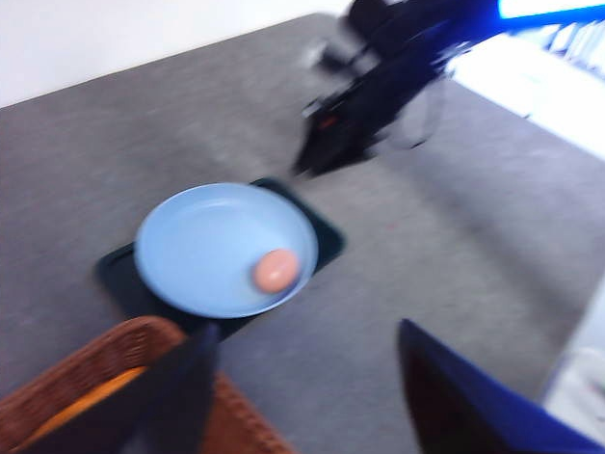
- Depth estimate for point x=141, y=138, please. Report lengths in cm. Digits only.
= 67.4
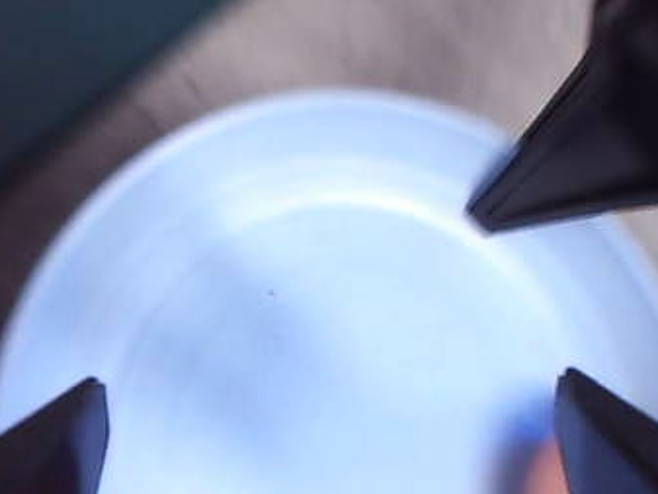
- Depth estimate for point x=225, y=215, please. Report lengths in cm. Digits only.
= 29.2
